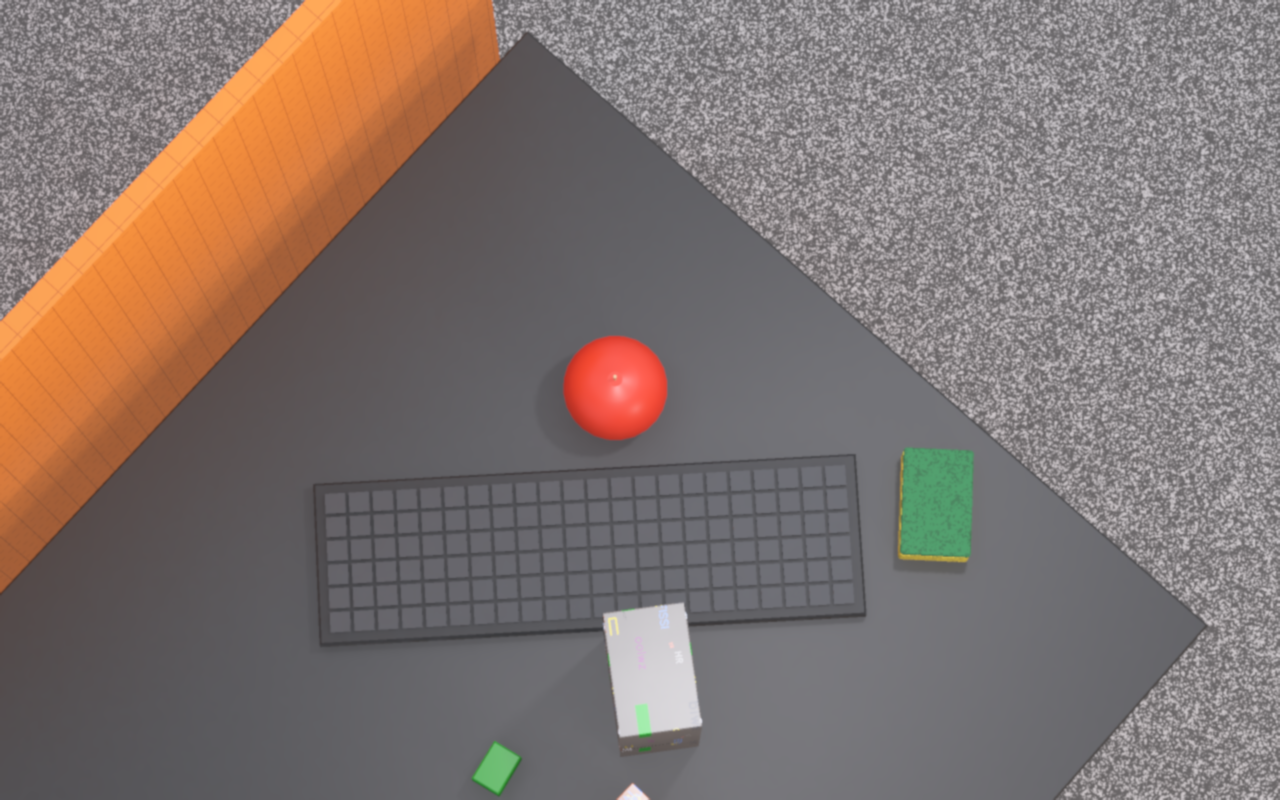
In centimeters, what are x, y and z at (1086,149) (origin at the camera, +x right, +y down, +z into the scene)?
(45.1, -25.3, 376.8)

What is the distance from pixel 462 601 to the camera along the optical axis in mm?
2953

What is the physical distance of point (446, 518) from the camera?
2.963 metres

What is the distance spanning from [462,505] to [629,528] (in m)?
0.134

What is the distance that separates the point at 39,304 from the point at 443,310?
1.363 feet

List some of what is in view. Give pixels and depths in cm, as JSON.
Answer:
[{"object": "box", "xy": [652, 679], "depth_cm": 279.0}, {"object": "sponge", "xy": [935, 504], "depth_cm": 295.1}]

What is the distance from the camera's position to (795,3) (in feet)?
12.451

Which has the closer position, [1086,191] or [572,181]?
[572,181]

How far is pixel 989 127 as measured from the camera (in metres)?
3.772

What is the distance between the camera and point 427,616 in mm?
2949

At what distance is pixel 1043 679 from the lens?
2.958m

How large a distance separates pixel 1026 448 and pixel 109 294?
1.207 metres

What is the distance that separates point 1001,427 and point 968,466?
0.766 m

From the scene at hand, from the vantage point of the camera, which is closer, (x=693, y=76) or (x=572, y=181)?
(x=572, y=181)

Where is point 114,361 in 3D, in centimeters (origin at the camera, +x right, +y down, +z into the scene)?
(-41.7, -3.1, 295.9)

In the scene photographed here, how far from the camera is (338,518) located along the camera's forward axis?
296.3cm

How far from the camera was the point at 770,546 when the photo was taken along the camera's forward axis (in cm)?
296.0
